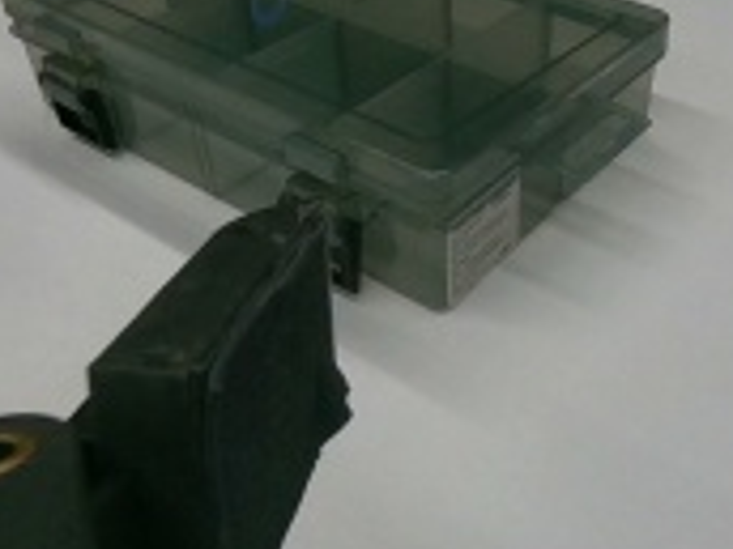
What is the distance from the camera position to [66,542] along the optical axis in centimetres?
6.2

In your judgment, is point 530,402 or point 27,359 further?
point 27,359

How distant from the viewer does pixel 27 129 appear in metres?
0.360

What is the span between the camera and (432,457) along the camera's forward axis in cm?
23.2

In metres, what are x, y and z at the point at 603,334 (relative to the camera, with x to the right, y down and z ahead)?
(0.067, 0.017, 0.257)

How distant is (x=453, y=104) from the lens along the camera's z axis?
293 millimetres

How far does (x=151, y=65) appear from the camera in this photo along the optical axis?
11.67 inches

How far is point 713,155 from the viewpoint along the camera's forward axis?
317 mm

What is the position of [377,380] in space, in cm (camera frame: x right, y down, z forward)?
(0.4, 2.8, 25.2)

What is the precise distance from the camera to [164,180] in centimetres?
32.9

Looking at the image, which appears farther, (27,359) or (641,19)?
(641,19)

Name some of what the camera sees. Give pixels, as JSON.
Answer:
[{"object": "box", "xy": [334, 78]}]

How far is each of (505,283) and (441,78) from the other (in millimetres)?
70

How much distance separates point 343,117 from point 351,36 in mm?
76

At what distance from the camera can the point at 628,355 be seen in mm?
250

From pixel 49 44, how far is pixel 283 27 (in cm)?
7.9

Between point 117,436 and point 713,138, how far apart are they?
297 millimetres

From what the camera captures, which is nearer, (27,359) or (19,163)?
(27,359)
